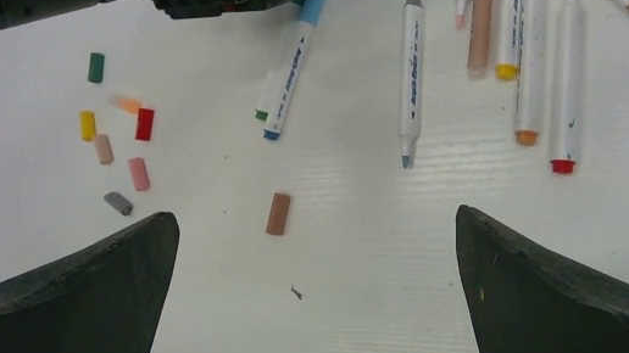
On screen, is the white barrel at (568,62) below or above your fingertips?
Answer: above
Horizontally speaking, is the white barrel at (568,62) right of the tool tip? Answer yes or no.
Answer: yes
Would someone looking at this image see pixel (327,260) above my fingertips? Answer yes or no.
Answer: no
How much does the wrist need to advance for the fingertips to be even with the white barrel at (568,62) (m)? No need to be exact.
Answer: 0.13
